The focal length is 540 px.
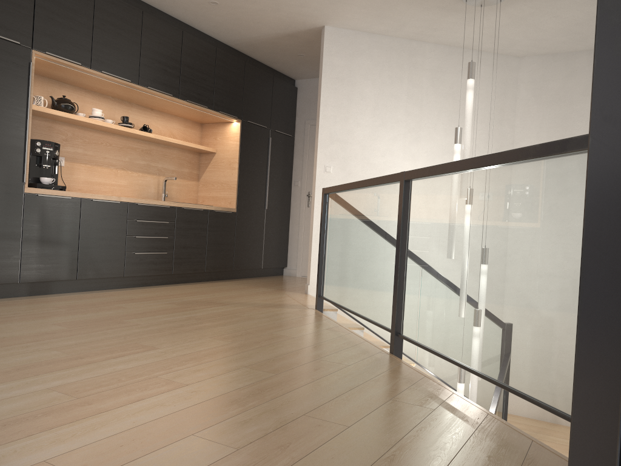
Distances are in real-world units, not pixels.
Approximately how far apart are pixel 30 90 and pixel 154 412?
127 inches

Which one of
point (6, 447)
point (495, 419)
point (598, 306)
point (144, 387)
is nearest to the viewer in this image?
point (598, 306)

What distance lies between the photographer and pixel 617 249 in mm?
523

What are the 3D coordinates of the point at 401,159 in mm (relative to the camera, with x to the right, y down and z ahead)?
(949, -765, 5632)

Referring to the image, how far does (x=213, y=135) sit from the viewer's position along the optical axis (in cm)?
654

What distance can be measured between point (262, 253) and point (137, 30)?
9.99 feet

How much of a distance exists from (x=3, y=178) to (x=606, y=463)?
4317 millimetres

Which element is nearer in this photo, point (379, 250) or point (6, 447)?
point (6, 447)

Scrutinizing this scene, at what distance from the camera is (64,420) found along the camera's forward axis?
5.65ft

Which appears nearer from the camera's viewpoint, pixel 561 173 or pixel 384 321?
pixel 561 173

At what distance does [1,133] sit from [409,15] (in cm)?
360

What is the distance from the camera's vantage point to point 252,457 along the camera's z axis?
1.53m

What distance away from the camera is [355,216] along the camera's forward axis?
3.71 metres

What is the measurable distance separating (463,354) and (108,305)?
2.75 m

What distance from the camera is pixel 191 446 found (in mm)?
1575

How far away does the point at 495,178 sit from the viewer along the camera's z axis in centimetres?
215

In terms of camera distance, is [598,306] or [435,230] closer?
[598,306]

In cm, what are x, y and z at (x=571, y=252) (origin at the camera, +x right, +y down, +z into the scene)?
(84, 6, 173)

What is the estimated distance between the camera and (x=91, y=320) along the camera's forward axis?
339cm

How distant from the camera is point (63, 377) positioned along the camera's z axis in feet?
7.15

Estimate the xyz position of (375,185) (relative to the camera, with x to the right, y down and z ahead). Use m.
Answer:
(0.40, -0.29, 3.37)

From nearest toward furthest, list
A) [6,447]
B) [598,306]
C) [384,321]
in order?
[598,306]
[6,447]
[384,321]

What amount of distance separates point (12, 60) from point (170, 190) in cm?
247
